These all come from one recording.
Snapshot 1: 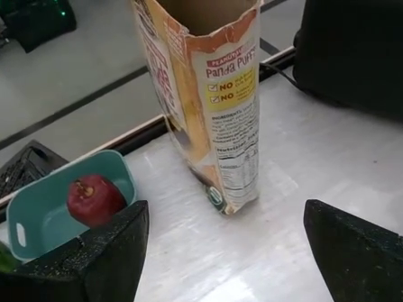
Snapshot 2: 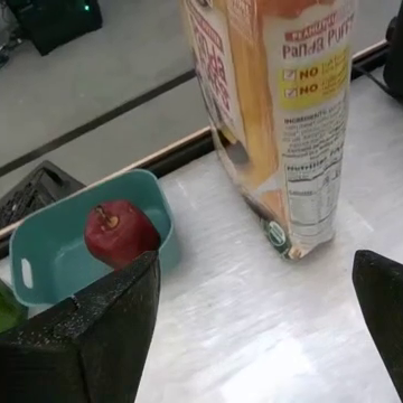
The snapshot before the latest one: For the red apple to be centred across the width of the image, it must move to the right.
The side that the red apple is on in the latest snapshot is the left.
